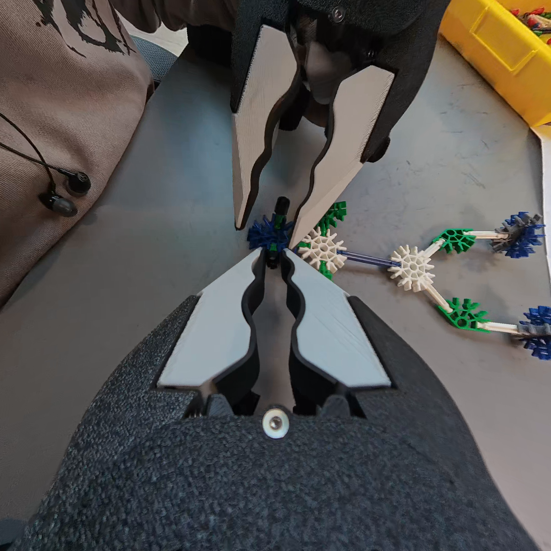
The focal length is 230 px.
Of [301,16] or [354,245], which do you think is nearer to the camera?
[301,16]

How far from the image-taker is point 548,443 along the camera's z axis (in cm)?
15.9

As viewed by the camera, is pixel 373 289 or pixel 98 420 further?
pixel 373 289

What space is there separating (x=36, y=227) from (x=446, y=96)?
1.383ft

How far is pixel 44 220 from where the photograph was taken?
0.510 feet

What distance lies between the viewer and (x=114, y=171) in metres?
0.192

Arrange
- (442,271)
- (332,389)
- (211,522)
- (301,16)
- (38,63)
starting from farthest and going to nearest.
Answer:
1. (442,271)
2. (38,63)
3. (301,16)
4. (332,389)
5. (211,522)

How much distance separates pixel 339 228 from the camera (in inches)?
7.84

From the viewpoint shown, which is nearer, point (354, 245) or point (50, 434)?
point (50, 434)

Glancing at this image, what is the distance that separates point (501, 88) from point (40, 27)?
439mm

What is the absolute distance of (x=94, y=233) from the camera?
174mm

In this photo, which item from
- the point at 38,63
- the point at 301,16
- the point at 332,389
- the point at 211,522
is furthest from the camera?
the point at 38,63

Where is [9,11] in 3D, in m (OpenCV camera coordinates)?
(-0.139, -0.138, 0.121)

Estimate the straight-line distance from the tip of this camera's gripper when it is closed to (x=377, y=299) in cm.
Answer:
9.1

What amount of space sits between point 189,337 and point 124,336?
0.107m

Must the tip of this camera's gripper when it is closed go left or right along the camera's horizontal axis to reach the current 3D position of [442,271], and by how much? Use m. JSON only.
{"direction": "right", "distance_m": 0.142}

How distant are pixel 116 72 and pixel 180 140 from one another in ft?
0.198

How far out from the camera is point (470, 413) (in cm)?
16.1

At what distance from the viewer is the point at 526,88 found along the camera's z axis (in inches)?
10.04

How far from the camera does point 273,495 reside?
0.042 metres

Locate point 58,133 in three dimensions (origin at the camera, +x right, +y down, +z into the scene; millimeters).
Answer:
(-141, -92, 150)

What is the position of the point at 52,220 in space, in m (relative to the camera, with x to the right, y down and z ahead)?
(-0.153, -0.038, 0.159)

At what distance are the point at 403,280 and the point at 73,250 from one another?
248 millimetres

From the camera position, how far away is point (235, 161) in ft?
0.458

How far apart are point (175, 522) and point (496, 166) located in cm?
36.0

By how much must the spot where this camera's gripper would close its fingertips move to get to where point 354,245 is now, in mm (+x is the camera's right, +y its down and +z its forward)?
(67, -11, 43)

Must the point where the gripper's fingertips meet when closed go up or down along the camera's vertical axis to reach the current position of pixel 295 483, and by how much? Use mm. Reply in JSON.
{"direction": "down", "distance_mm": 53}
